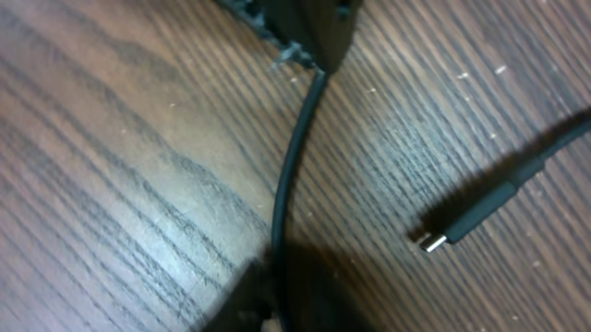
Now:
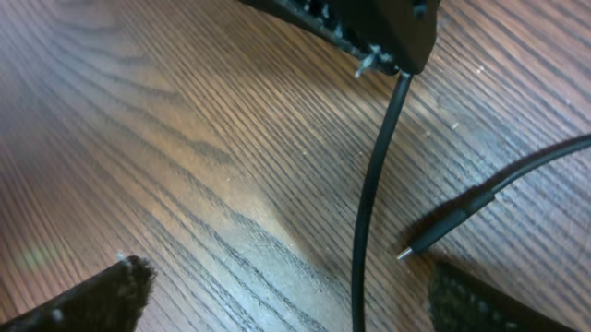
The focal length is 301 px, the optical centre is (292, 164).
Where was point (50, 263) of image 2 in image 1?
out of view
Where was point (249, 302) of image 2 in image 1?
[191, 280]
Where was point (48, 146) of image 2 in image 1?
out of view
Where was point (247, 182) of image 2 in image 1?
[201, 112]
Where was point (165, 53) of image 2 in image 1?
out of view
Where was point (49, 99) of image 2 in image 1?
out of view
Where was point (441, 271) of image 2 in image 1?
on the gripper
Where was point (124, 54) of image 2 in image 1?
out of view
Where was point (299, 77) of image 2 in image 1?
out of view
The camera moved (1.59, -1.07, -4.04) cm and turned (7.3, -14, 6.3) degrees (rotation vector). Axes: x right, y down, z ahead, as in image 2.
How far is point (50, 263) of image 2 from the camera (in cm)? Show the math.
Same point in image 1: out of view, so can't triangulate
Depth by eye ≈ 18.9 cm
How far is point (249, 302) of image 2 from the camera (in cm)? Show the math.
Same point in image 1: (191, 280)
Lens distortion: small
Corrected for the turn = (191, 280) rotated by (-7.3, 14, -6.3) degrees = (280, 327)
Parallax in x = 280 − 249 = 31 px
Pixels from centre = 280 − 292 = -12 px
Depth = (focal length × move right − pixels from centre × move ahead) ÷ parallax = (301 × 1.59 − (-12) × (-4.04)) ÷ 31 = (478.59 − 48.48) ÷ 31 = 430.11 ÷ 31 = 13.9 cm
